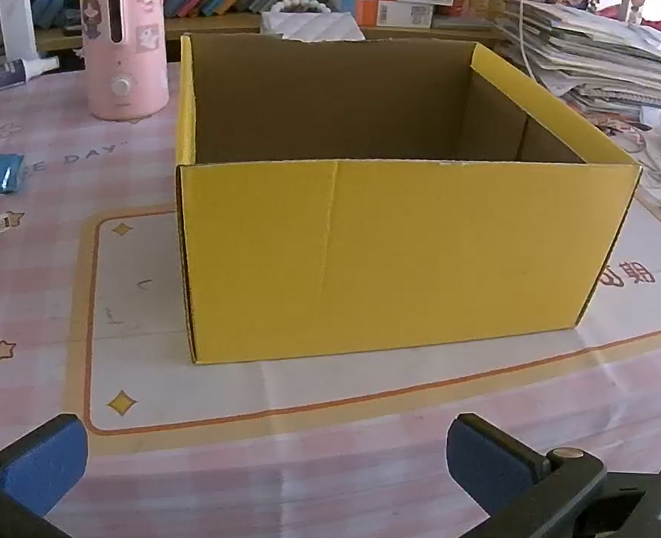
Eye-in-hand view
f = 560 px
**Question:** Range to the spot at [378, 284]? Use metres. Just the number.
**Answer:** 0.278

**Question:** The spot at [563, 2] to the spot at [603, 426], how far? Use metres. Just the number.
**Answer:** 0.763

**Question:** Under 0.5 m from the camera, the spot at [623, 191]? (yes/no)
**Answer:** yes

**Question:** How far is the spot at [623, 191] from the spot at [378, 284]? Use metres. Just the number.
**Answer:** 0.149

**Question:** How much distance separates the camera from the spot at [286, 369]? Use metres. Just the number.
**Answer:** 0.296

